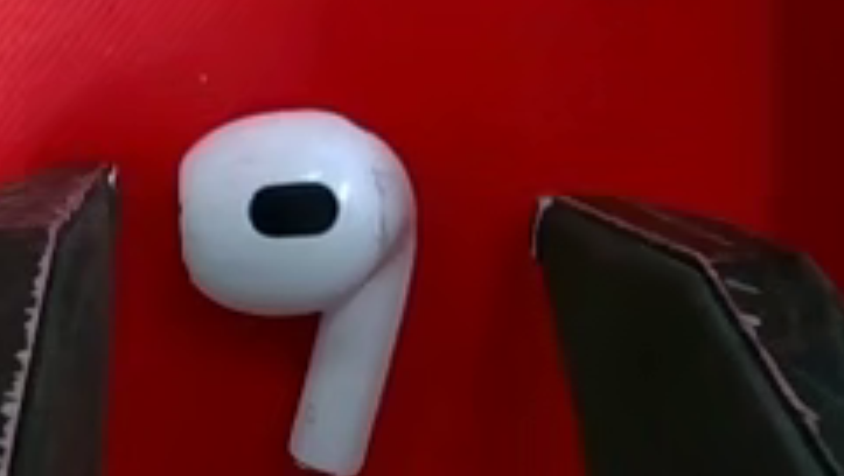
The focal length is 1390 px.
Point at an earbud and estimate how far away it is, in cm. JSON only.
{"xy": [292, 194], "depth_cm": 9.5}
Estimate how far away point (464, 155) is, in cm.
10.6
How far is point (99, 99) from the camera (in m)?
0.105
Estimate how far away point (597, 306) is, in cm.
10.0
